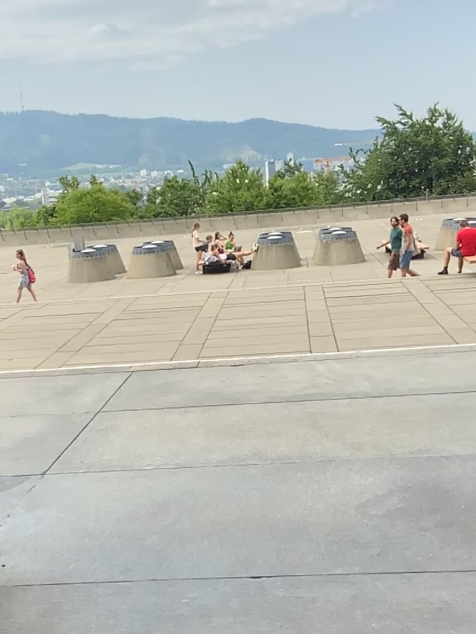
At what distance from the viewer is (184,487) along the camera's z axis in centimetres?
438

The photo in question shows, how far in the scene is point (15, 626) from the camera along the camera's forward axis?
9.72 feet

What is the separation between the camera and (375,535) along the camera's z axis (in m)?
3.60

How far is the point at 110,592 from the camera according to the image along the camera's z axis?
10.5 feet

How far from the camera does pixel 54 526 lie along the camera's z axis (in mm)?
3888

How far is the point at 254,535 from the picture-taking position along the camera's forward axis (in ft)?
12.1
